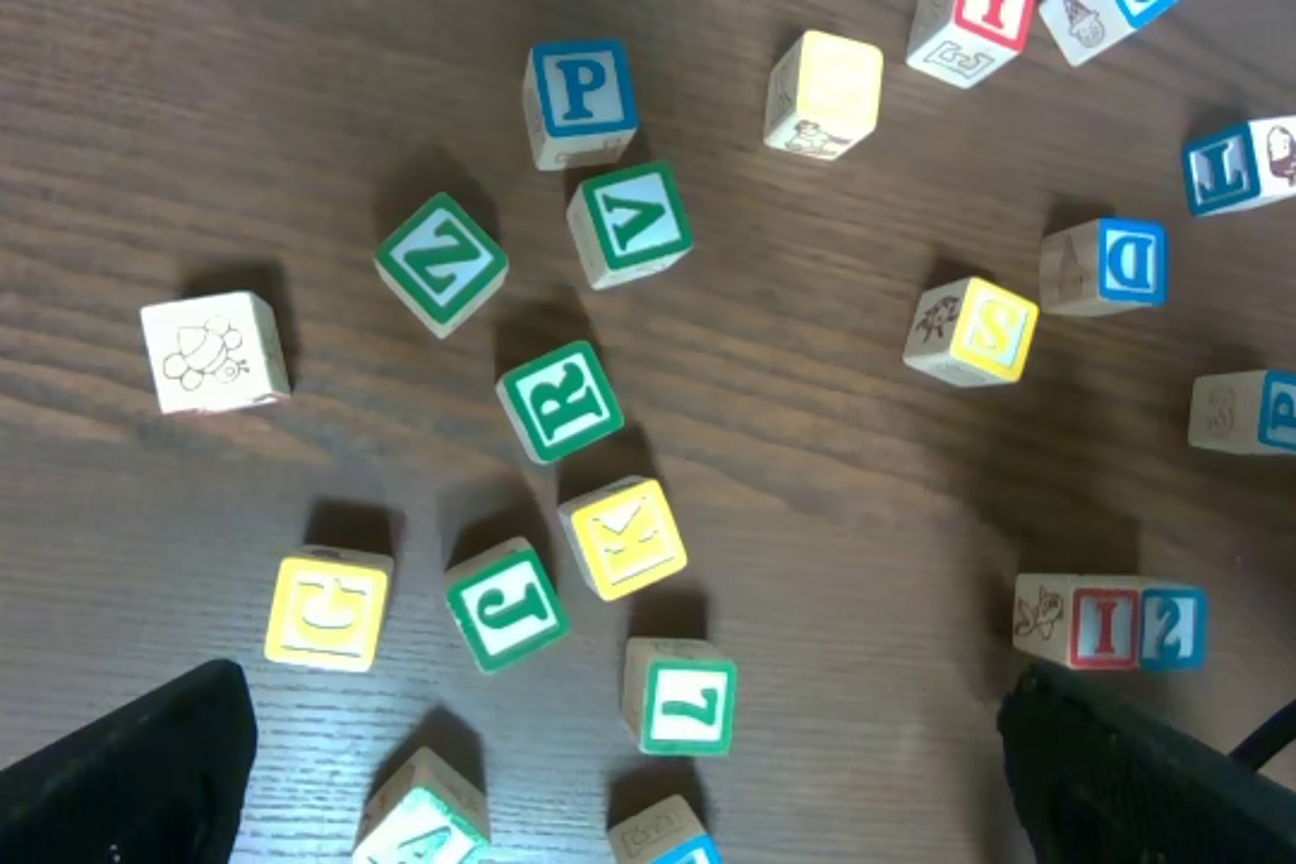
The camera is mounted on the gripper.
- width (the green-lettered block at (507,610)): 2.9 cm
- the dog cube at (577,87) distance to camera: 24.3 cm
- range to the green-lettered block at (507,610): 23.5 cm
